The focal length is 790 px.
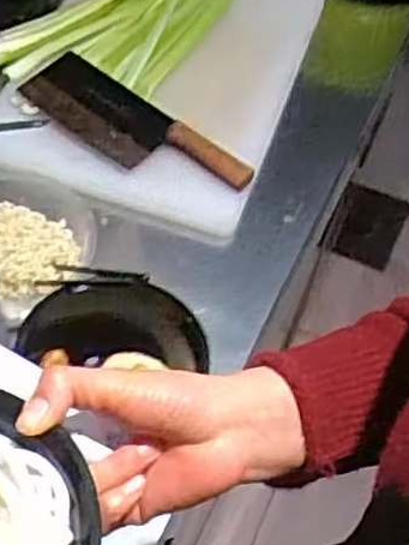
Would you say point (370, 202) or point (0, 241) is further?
point (370, 202)

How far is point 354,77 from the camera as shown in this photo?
1164 millimetres

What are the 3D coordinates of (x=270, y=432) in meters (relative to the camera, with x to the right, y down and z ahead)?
(0.035, 0.085, 0.411)

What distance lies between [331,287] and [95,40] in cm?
112.7

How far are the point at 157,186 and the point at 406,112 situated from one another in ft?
2.143

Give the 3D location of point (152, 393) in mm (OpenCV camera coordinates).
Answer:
(-26, 60, 386)

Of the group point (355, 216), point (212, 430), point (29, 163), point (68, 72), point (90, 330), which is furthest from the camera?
point (355, 216)

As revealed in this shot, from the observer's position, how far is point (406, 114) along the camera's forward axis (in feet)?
4.690

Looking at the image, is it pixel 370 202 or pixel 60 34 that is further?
pixel 370 202

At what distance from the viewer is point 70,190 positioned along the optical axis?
0.900m

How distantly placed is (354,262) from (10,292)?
1426 millimetres

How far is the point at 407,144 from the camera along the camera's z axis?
149.6 centimetres

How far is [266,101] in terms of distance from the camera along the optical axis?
122.4 centimetres

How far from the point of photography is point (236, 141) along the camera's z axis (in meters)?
1.219

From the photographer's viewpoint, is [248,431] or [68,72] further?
[68,72]

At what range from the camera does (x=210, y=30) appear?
1131 mm

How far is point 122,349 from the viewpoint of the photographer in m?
0.764

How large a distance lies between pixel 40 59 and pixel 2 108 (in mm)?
105

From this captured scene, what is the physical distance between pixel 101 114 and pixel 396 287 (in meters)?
1.430

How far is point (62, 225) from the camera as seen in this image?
2.792 feet

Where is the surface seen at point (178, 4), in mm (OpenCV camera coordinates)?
(-39, -367, 1144)

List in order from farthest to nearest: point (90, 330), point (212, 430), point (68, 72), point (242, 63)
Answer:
point (242, 63) > point (68, 72) > point (90, 330) > point (212, 430)

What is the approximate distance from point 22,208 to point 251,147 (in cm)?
48.2
